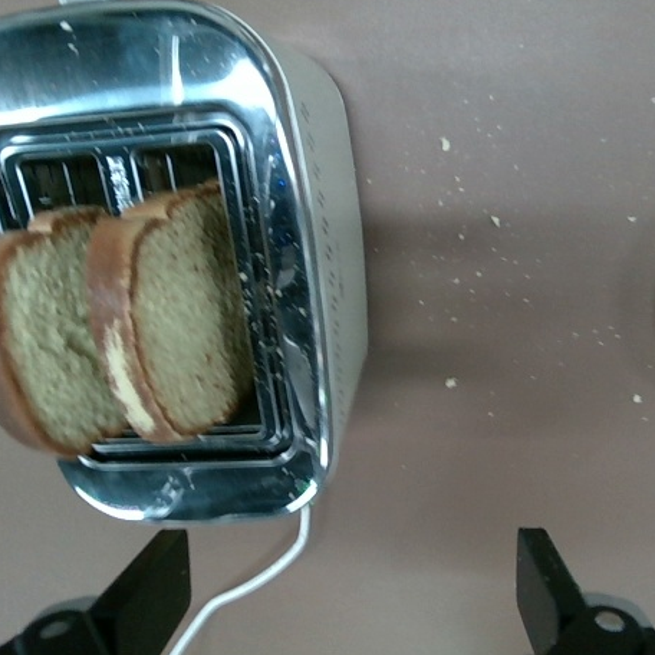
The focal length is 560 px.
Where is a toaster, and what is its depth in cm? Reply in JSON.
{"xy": [108, 104], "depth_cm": 22.3}
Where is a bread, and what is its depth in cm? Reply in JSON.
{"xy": [42, 379], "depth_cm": 22.8}
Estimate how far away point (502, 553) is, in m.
0.511
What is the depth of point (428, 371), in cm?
45.4
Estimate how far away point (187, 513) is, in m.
0.295
